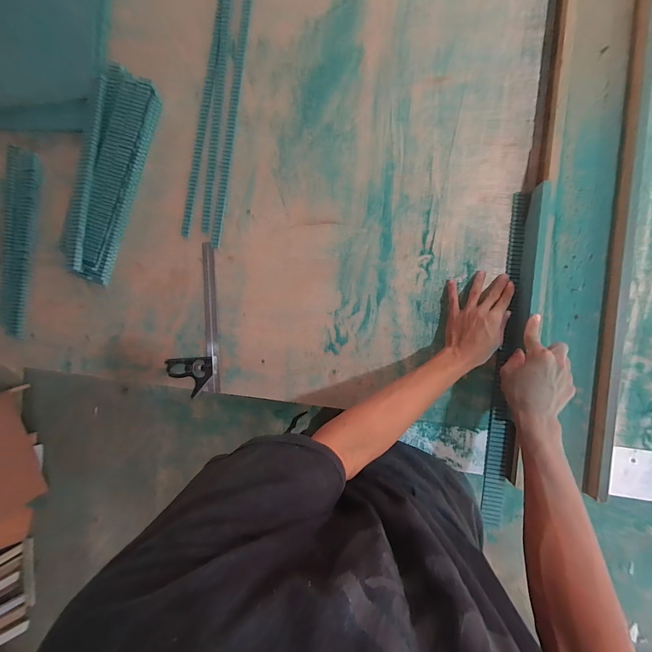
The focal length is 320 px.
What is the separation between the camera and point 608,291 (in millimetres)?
527

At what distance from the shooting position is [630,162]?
517mm

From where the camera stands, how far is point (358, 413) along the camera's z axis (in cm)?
41.4

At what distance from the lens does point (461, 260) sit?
58.5cm

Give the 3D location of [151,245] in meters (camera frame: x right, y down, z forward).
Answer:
(-0.352, -0.162, 0.644)

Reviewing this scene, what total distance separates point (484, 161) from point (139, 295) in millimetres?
710

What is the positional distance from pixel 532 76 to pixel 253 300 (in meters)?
0.647

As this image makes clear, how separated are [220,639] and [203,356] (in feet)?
1.677

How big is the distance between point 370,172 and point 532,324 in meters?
0.392

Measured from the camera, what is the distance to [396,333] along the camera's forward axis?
599 mm

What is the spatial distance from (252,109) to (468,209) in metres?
0.457

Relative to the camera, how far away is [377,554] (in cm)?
27.2

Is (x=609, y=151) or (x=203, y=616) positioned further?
(x=609, y=151)

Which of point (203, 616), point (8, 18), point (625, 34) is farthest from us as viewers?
point (8, 18)

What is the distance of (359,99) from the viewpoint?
0.610m

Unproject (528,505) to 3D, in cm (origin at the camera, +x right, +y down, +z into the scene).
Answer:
(25.1, 22.3, 39.6)

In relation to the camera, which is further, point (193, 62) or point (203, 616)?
point (193, 62)

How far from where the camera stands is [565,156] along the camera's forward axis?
54.3 centimetres

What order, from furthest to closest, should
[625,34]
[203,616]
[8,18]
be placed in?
[8,18] → [625,34] → [203,616]

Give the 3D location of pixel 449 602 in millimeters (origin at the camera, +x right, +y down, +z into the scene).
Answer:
(101, 227, 262)

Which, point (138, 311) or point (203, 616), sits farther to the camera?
point (138, 311)

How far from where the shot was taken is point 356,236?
2.009 feet

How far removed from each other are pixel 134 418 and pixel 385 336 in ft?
4.453
